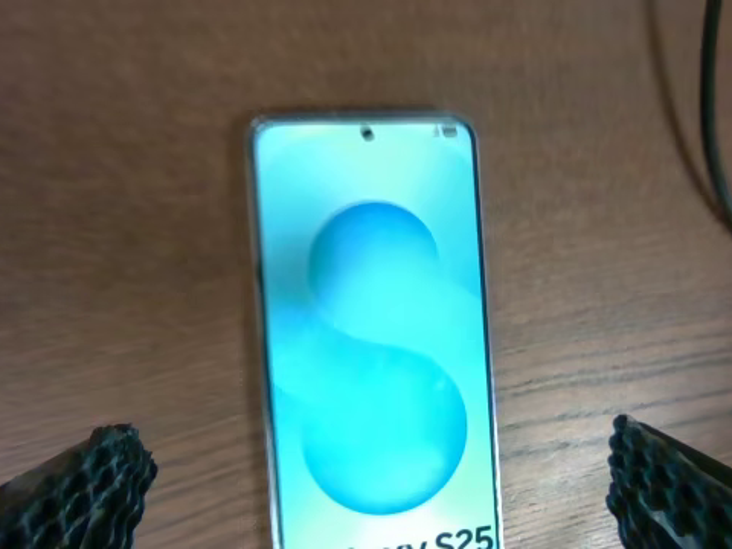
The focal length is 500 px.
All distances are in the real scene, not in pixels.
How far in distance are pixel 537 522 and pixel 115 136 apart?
0.18m

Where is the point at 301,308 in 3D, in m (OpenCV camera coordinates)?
(-0.019, 0.010, 0.147)

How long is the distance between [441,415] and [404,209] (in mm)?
65

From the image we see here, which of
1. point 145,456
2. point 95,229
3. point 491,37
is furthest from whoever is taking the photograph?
point 491,37

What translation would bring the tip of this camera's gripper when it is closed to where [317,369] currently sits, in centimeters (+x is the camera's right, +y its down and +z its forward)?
(-1.7, -0.6, 5.3)

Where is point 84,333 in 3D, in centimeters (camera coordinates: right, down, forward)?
(-8.1, 1.7, 14.4)

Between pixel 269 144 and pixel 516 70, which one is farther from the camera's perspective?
pixel 516 70

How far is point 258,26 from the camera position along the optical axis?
154mm

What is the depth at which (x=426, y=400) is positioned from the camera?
153 mm

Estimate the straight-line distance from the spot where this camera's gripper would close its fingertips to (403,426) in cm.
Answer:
5.9

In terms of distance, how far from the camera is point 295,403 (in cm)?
14.7

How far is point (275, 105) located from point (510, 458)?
0.14 meters

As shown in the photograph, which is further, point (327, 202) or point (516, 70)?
point (516, 70)

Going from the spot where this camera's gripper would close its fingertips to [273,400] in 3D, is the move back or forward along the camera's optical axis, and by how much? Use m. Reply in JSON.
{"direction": "forward", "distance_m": 0.052}

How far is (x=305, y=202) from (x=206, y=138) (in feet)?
0.12

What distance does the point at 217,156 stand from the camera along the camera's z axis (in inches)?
5.95

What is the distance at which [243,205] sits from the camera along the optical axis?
15.2 cm

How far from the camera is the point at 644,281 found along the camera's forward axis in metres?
0.18

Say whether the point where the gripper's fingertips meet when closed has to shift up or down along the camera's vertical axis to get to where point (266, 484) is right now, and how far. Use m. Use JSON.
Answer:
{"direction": "down", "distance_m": 0.030}

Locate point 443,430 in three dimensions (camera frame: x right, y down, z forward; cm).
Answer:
(2.4, 4.9, 15.4)

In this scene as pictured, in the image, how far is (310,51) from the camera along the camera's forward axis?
15.6 cm

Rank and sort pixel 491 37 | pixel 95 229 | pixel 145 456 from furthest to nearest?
pixel 491 37 → pixel 95 229 → pixel 145 456

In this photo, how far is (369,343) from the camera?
0.15 m

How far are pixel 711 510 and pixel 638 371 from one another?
0.12 m

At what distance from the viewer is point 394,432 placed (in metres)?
0.15

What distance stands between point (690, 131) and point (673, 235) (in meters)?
0.04
